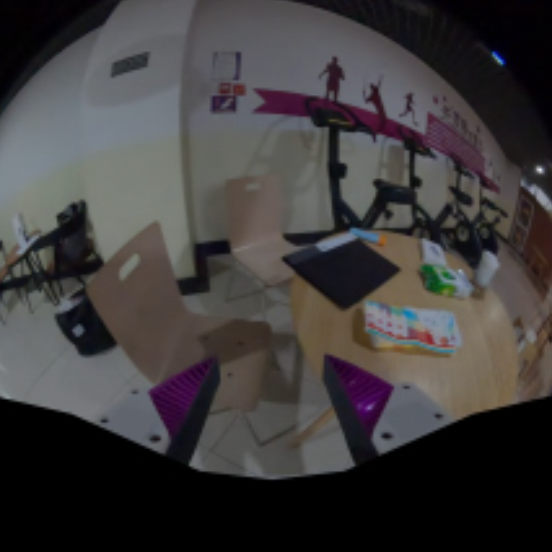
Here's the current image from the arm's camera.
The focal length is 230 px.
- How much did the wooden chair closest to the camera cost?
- The photo can't show that.
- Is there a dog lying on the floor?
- No, there is no dog in view.
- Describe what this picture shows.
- A gripper with purple-lined fingers faces a light wooden table holding a flat black item and colorful packages, with wooden chairs beside it and exercise bikes along a wall decorated with sports figures.
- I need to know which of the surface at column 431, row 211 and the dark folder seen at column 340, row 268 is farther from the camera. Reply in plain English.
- Farther: the surface at column 431, row 211
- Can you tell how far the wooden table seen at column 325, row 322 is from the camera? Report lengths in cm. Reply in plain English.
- The depth is 48.1 cm.
